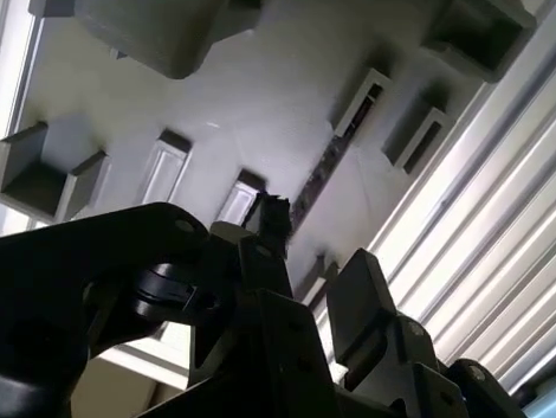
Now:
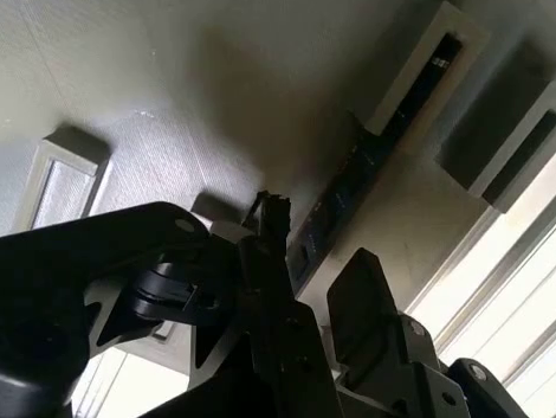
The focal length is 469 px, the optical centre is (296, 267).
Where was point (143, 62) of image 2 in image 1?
[213, 94]
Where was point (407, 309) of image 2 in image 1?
[368, 247]
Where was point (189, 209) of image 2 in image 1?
[234, 178]
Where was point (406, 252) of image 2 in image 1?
[364, 208]
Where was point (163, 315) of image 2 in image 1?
on the gripper
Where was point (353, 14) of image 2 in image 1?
[328, 70]
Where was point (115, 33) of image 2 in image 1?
[198, 79]
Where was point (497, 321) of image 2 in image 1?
[428, 257]
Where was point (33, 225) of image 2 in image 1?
[146, 185]
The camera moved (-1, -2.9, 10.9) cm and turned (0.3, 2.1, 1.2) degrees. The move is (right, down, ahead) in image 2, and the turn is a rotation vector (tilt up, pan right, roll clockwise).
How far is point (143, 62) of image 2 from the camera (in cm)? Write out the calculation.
Match in image 1: (213, 94)
Lens distortion: small
Without the rotation = (213, 94) rotated by (-0.3, -2.1, -1.2) degrees = (192, 97)
Parallax in x = 192 - 143 = 49 px
Pixels from centre = 192 - 296 = -104 px
Depth = (focal length * move right - pixels from centre * move ahead) / parallax = (469 * (-1) - (-104) * 10.9) / 49 = (-469 - (-1133.6)) / 49 = 664.6 / 49 = 13.6 cm
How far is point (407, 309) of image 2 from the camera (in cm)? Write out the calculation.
Match in image 1: (368, 247)
Lens distortion: small
Without the rotation = (368, 247) rotated by (-0.3, -2.1, -1.2) degrees = (350, 248)
Parallax in y = 248 - 309 = -61 px
Pixels from centre = 248 - 267 = -19 px
Depth = (focal length * move down - pixels from centre * move ahead) / parallax = (469 * (-2.9) - (-19) * 10.9) / (-61) = (-1360.1 - (-207.1)) / (-61) = -1153 / (-61) = 18.9 cm
